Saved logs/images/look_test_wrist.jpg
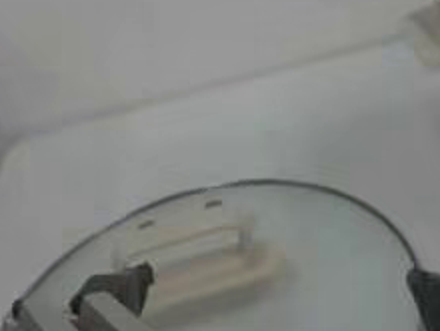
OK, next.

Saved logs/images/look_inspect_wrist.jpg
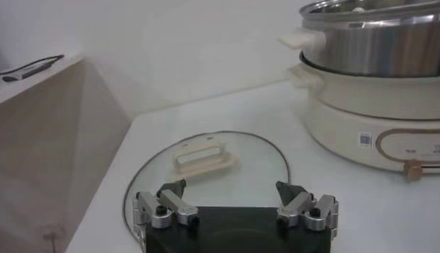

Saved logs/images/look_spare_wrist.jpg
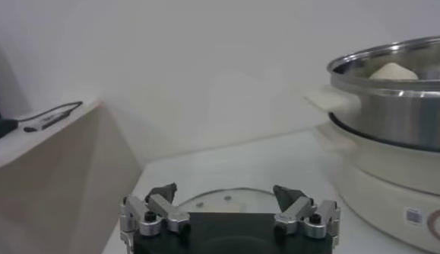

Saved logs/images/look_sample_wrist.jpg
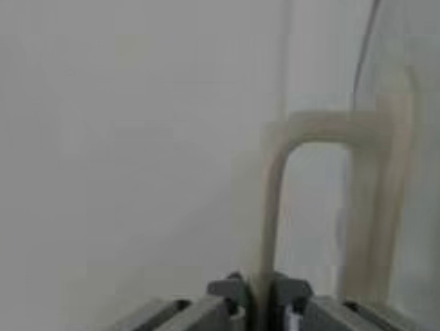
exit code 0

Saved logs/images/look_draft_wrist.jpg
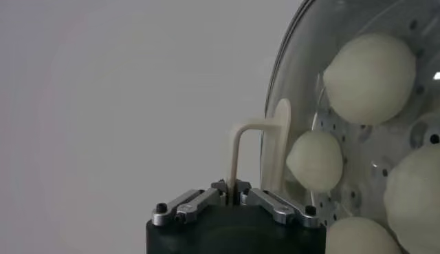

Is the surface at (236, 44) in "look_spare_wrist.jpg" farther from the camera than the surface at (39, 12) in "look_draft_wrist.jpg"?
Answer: yep
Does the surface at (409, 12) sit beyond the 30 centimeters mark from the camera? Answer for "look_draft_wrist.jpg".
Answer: nope
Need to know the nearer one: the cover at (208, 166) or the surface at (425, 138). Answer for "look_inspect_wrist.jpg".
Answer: the surface at (425, 138)
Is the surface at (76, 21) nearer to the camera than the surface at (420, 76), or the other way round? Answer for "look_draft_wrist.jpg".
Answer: the surface at (420, 76)
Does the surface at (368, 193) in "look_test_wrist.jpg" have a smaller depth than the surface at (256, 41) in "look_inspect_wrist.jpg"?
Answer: yep
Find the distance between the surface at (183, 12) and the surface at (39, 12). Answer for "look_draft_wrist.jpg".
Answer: 27.4 centimeters
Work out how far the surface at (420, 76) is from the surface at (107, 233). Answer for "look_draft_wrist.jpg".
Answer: 60.2 centimeters
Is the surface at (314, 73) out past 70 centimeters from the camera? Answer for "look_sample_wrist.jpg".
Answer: nope
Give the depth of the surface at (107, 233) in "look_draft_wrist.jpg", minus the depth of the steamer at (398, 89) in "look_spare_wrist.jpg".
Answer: 25.3 centimeters
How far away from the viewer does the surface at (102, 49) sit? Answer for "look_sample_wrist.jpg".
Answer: 50.8 centimeters
